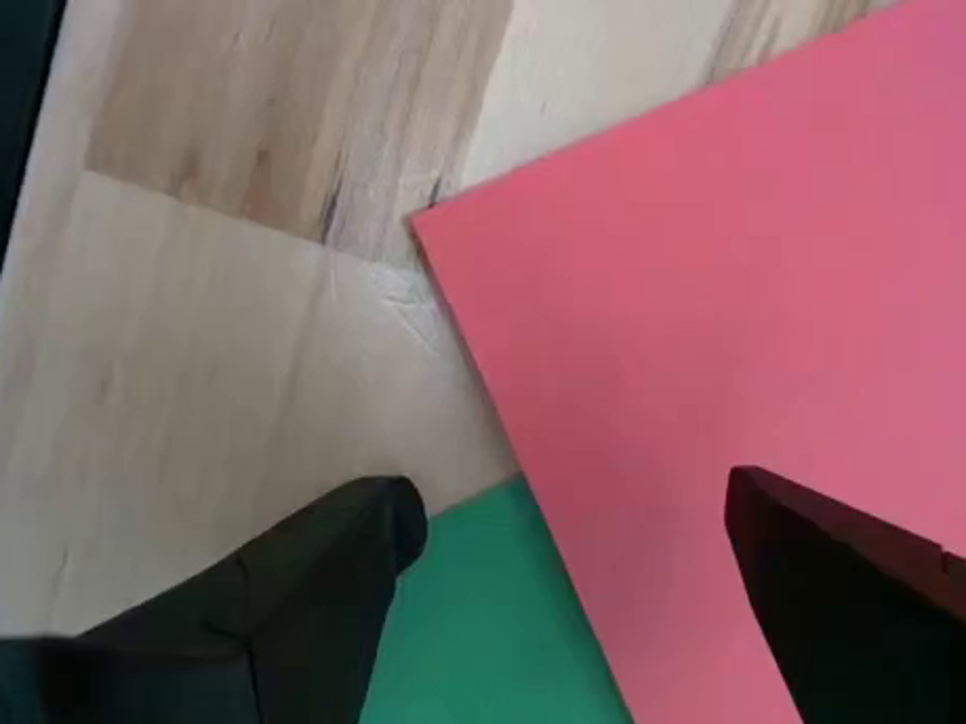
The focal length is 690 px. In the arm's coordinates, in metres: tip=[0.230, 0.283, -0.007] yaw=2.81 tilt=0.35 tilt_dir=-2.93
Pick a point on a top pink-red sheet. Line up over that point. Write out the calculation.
Top pink-red sheet: at (832, 283)
Where the gripper would land: (571, 496)
Offset right in the image: about 0.050 m
Offset up in the image: about 0.033 m
Image right, in the arm's axes = (cos(yaw), sin(yaw)) = (cos(2.81), sin(2.81)) = (-0.946, 0.326)
Image up, in the arm's axes = (-sin(yaw), cos(yaw)) = (-0.326, -0.946)
Move = offset right * image right + offset up * image up = 0.050 * (-0.946, 0.326) + 0.033 * (-0.326, -0.946) = (-0.058, -0.015) m
Target = tip + move = (0.230, 0.283) + (-0.058, -0.015) = (0.172, 0.268) m
Length of the move = sqrt((-0.058)^2 + (-0.015)^2) = 0.060 m
Lined up to begin with (within 0.02 m)? 0.060 >= 0.02, so no
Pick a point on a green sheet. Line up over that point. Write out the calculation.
Green sheet: at (485, 602)
Where the gripper would land: (571, 496)
Offset right in the image: about -0.014 m
Offset up in the image: about -0.018 m
Image right, in the arm's axes = (cos(yaw), sin(yaw)) = (cos(2.81), sin(2.81)) = (-0.946, 0.326)
Image up, in the arm's axes = (-sin(yaw), cos(yaw)) = (-0.326, -0.946)
Move = offset right * image right + offset up * image up = -0.014 * (-0.946, 0.326) + (-0.018) * (-0.326, -0.946) = (0.019, 0.012) m
Target = tip + move = (0.230, 0.283) + (0.019, 0.012) = (0.249, 0.295) m
Length of the move = sqrt(0.019^2 + 0.012^2) = 0.022 m
Lined up to begin with (within 0.02 m)? 0.022 >= 0.02, so no
